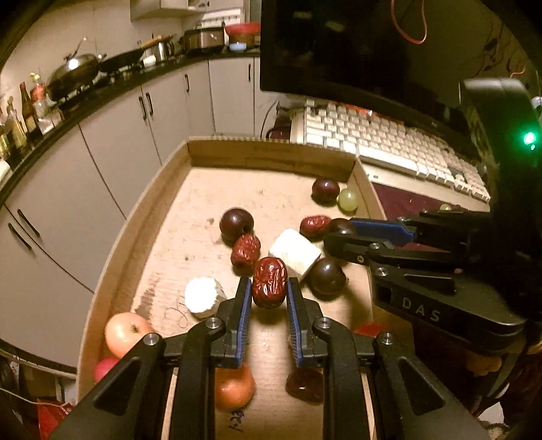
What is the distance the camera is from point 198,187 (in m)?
0.217

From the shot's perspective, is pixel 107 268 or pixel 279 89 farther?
pixel 279 89

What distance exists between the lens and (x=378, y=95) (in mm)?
283

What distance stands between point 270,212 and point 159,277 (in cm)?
11.5

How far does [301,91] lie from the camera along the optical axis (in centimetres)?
31.1

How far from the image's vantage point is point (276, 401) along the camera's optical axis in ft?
0.325

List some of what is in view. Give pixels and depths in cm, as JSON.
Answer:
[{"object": "green grape", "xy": [348, 199], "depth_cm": 19.7}, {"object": "wrinkled red date", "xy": [270, 281], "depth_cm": 11.1}, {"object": "cardboard tray", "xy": [135, 237], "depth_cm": 14.5}]

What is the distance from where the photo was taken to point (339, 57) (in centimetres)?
24.3

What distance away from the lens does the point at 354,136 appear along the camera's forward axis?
0.270 m

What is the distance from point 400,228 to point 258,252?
0.106m

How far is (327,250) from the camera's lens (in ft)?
0.491

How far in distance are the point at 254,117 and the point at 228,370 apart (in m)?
1.668

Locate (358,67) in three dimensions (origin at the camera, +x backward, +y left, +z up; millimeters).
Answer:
(-249, -151, 272)

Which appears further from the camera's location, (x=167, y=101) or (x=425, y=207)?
(x=167, y=101)

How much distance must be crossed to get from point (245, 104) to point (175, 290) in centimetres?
158.6

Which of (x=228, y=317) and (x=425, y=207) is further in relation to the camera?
(x=425, y=207)

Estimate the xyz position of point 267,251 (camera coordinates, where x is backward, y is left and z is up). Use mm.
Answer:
(-170, 1, -19)

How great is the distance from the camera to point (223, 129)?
1571 millimetres
